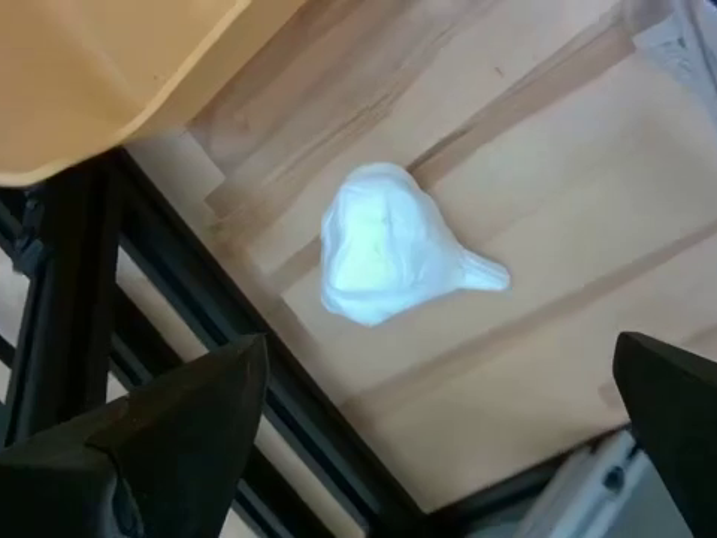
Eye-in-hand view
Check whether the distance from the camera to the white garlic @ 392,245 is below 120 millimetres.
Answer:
no
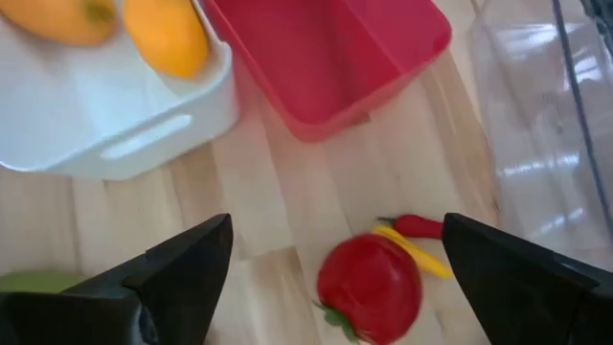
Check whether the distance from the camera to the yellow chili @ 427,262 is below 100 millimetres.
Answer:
no
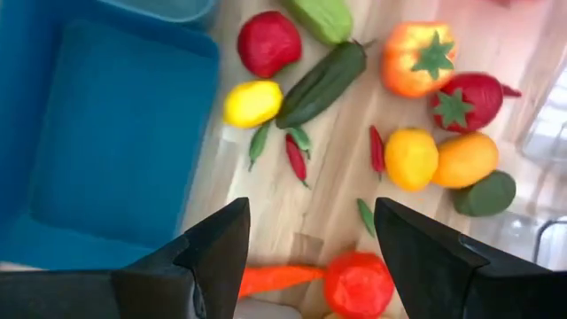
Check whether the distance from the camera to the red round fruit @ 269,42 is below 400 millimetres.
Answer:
yes
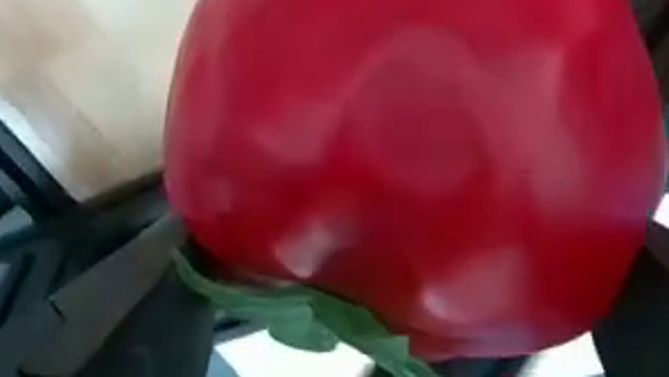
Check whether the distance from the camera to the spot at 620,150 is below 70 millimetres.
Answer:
no
